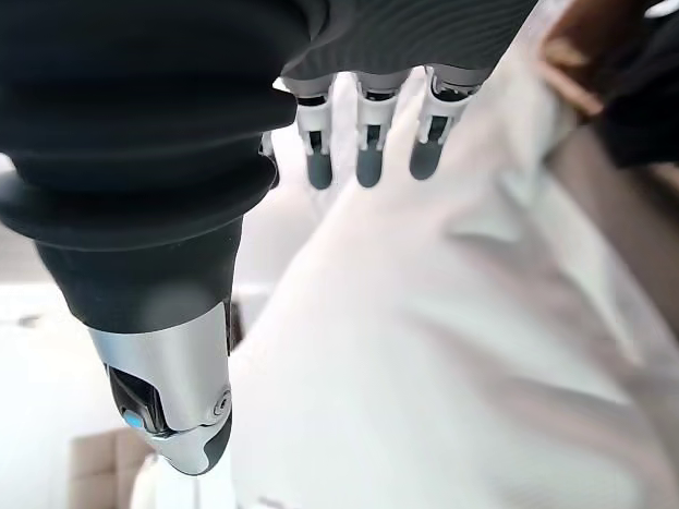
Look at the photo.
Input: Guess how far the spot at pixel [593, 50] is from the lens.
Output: 401 millimeters, roughly.
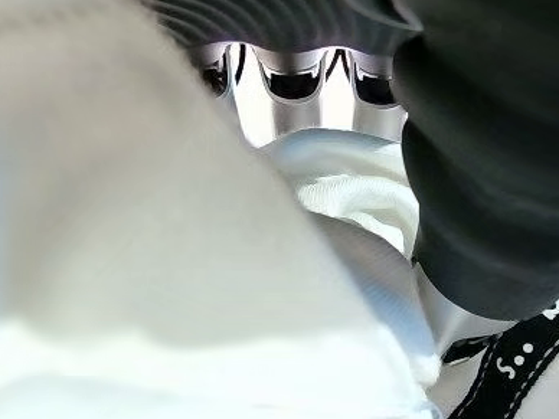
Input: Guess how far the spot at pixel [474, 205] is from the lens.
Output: 65 millimeters, roughly.
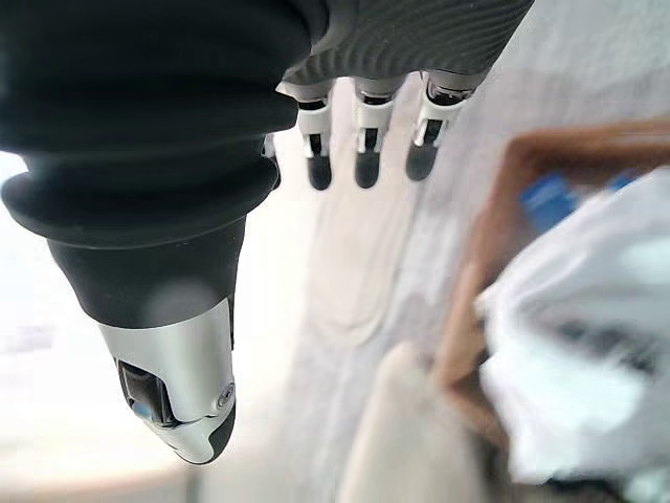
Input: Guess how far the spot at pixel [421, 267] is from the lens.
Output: 845 millimeters, roughly.
